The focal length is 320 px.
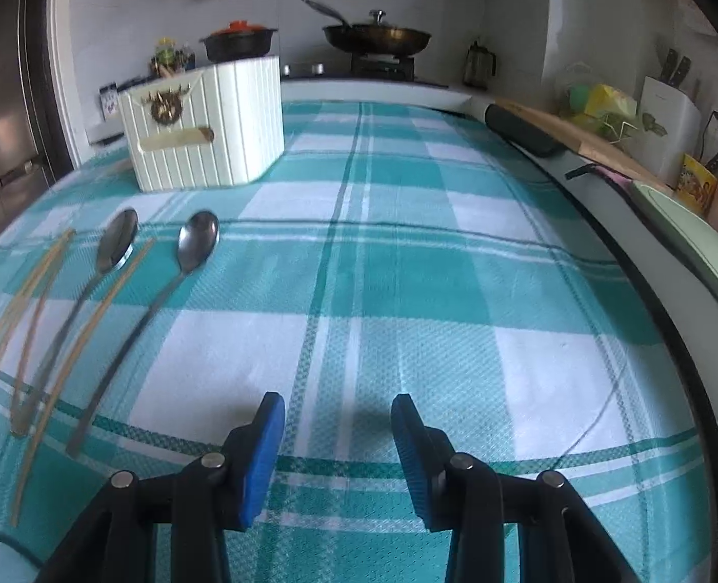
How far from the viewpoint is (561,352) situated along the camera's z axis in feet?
0.499

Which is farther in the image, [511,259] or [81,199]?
[81,199]

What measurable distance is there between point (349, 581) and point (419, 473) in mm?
53

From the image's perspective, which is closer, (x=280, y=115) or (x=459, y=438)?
(x=459, y=438)

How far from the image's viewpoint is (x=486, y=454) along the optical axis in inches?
4.41

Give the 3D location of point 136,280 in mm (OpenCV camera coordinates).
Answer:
(-154, -11, 179)

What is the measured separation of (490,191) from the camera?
0.303 m

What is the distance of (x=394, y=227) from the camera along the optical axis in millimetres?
233

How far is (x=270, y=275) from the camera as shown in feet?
0.614

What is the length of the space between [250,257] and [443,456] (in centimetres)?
17.0

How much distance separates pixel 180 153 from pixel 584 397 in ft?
1.234

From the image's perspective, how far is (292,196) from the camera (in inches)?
10.43

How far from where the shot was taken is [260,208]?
0.816 feet

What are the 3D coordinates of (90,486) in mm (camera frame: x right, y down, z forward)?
(-118, 84, 80)

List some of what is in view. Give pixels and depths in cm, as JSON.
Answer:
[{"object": "stove", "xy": [367, 67], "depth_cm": 73.6}]

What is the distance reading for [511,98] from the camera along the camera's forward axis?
30.70 inches

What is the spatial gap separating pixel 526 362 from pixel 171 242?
0.836ft

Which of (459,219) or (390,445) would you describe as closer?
(390,445)
